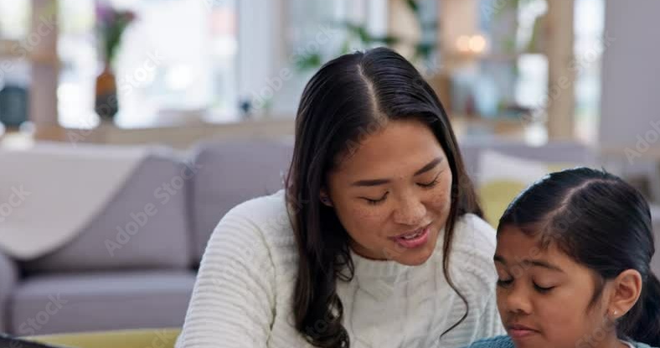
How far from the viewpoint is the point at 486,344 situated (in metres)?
1.36

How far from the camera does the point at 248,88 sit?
718cm

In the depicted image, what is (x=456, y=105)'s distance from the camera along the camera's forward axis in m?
5.66

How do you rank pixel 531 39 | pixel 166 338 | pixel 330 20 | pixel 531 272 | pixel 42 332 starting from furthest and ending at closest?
pixel 330 20 > pixel 531 39 > pixel 42 332 > pixel 166 338 > pixel 531 272

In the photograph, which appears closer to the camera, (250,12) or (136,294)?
(136,294)

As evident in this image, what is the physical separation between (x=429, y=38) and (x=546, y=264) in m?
4.62

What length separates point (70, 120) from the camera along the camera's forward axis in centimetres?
610

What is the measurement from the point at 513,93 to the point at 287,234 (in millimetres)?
4343

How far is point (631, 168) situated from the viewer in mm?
5673

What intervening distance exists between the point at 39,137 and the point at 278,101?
276 centimetres

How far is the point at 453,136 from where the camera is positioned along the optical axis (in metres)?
1.36

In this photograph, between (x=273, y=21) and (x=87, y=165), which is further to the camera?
(x=273, y=21)

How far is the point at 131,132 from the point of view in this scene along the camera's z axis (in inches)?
191

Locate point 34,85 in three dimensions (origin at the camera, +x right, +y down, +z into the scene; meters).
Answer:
(-1.36, -0.41, 4.73)

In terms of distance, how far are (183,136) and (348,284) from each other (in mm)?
3894

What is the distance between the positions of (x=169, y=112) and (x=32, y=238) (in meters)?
2.34

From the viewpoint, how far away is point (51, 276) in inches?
127

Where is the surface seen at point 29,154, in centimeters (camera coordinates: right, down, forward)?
(-98, -6, 336)

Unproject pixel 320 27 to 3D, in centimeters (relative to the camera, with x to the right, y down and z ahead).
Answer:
(-7, -103, 720)

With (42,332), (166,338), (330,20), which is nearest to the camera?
(166,338)

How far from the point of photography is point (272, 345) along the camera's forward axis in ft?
4.51

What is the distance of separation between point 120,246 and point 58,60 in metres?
1.68

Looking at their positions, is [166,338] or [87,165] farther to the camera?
[87,165]
